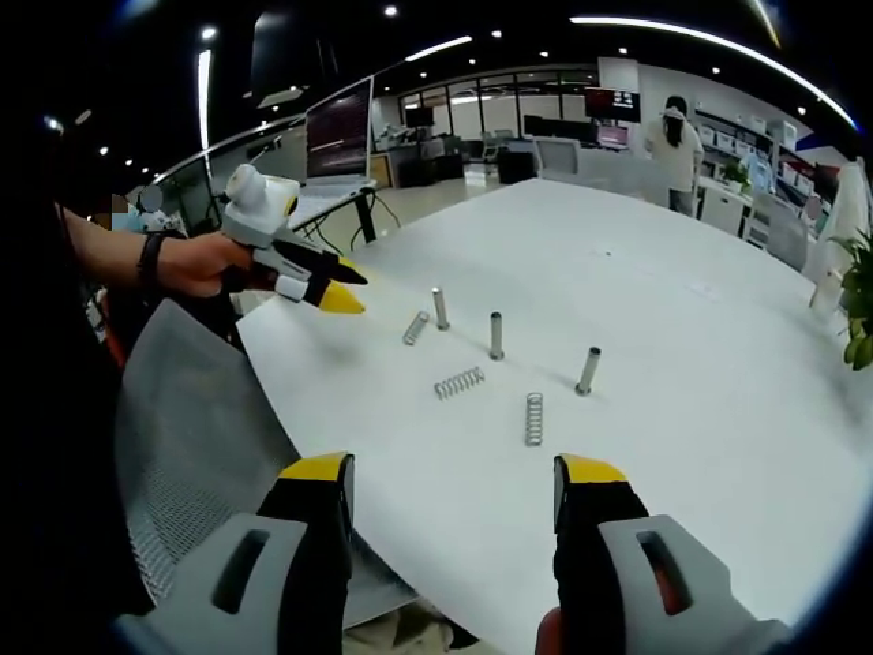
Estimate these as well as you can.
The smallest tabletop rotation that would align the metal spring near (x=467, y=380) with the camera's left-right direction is 24 degrees.
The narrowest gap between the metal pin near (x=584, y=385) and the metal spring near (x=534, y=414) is 0.038 m.
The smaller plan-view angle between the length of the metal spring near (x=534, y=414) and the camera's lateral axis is 77 degrees.
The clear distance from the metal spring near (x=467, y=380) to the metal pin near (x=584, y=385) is 0.099 m.
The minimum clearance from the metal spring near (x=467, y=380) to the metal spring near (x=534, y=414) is 0.053 m.
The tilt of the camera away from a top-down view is 51 degrees.
